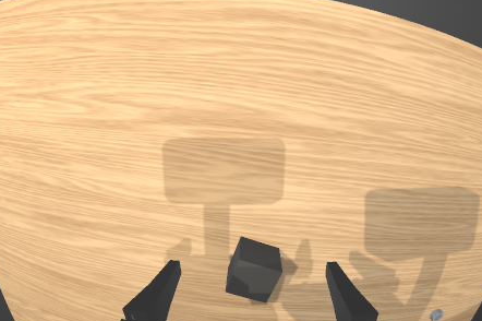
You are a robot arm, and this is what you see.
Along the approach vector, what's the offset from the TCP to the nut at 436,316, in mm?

~62 mm

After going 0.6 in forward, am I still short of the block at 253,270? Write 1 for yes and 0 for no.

1

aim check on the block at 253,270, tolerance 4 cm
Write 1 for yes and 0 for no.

1

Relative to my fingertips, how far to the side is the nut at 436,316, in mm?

182 mm right

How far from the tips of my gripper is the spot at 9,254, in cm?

~26.9 cm

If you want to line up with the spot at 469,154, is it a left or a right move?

Right

